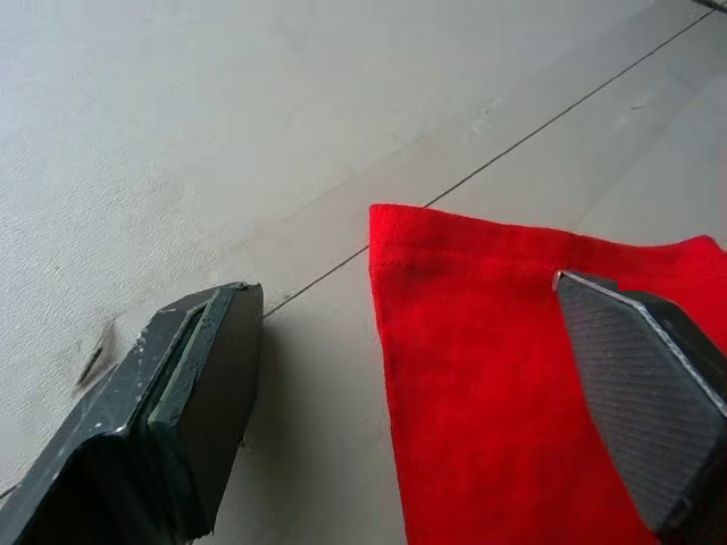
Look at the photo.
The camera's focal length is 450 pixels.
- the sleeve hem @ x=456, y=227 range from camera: 11.5 cm.
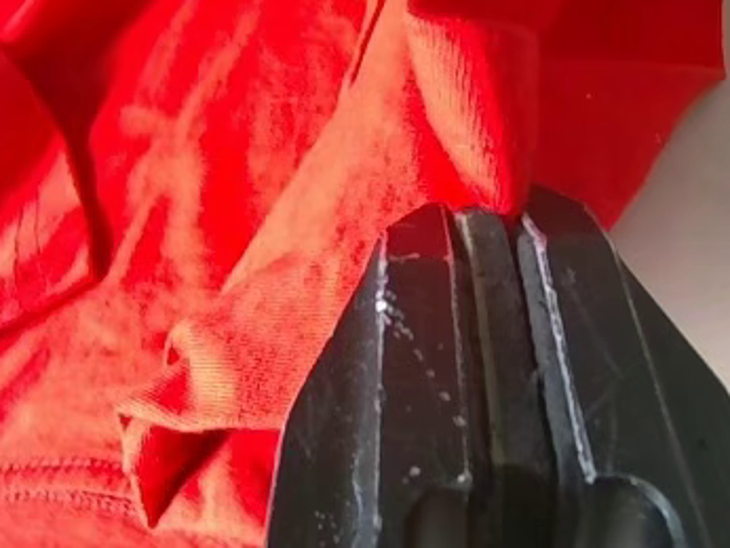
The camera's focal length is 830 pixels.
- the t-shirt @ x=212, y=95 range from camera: 21.1 cm.
